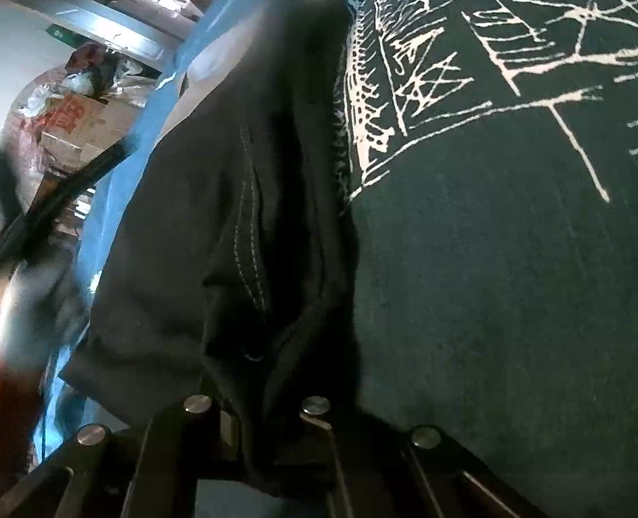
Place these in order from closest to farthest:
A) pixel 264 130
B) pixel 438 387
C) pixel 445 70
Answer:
pixel 438 387 < pixel 445 70 < pixel 264 130

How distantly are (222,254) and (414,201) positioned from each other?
66mm

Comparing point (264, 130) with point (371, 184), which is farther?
point (264, 130)

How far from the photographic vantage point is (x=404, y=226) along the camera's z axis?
0.286 feet

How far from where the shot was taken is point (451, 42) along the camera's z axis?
0.292 feet

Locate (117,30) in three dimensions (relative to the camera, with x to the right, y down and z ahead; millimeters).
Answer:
(-1378, -1657, 1786)

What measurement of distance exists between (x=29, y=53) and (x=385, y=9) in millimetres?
2993

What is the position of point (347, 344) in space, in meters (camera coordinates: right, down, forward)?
(0.008, 0.023, 0.092)

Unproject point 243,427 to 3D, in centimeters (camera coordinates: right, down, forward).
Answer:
(-1.8, 4.4, 8.1)

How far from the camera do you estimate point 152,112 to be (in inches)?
26.41

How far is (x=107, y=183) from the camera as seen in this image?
75.8 cm

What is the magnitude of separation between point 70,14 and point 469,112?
111.19 inches

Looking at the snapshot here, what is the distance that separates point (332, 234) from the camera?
0.347 ft

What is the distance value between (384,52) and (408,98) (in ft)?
0.114

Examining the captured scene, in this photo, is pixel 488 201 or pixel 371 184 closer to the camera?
pixel 488 201

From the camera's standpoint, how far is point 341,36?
0.156 metres

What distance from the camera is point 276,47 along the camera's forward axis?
0.149 m

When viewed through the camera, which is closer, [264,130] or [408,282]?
[408,282]

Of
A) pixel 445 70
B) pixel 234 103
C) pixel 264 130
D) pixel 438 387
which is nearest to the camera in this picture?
pixel 438 387

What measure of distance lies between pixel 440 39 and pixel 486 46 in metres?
0.022

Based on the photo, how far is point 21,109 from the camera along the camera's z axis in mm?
1391

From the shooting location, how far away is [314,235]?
11.1 centimetres

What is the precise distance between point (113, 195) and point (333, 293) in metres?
0.705
